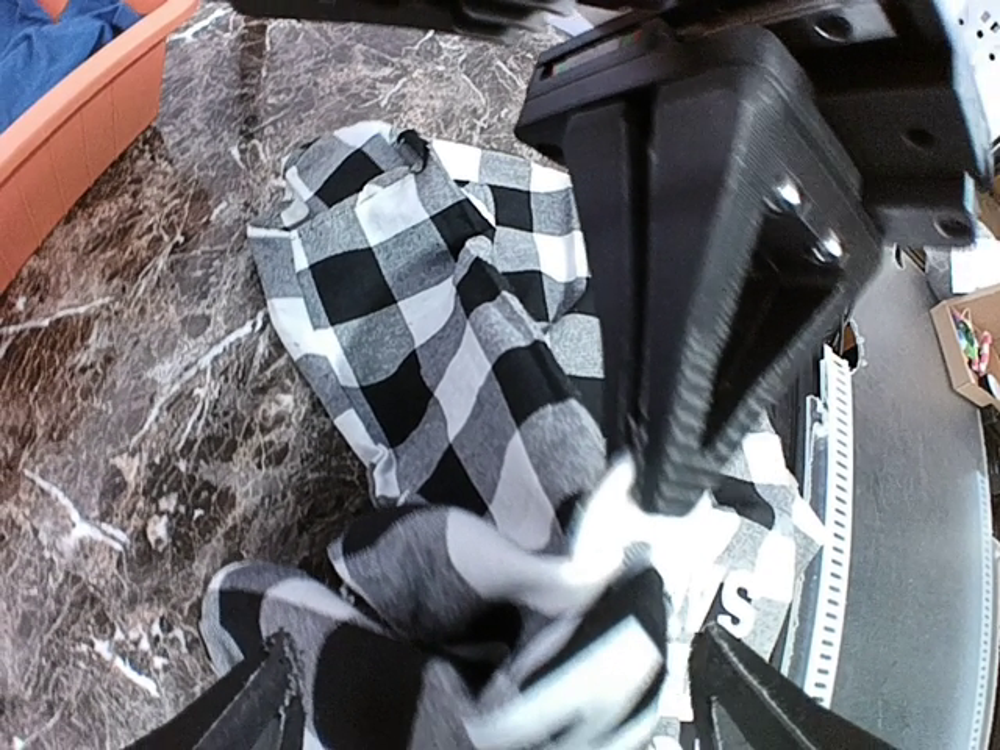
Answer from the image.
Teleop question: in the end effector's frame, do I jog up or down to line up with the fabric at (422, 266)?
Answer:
up
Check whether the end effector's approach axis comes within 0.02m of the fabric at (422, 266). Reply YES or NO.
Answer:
NO.
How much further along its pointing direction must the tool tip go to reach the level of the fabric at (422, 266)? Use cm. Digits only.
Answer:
24.0
